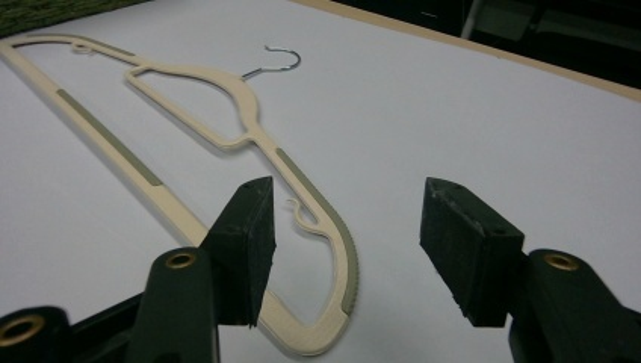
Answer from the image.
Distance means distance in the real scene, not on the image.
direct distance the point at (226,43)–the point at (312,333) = 325 millimeters
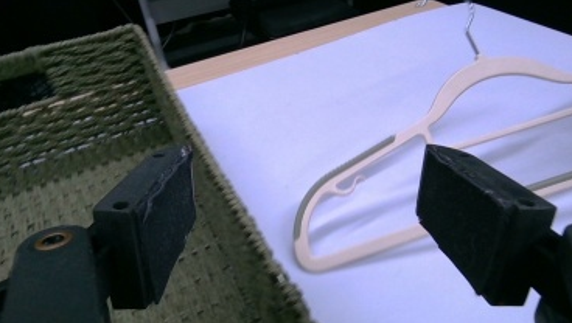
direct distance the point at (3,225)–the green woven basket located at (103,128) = 127 millimeters
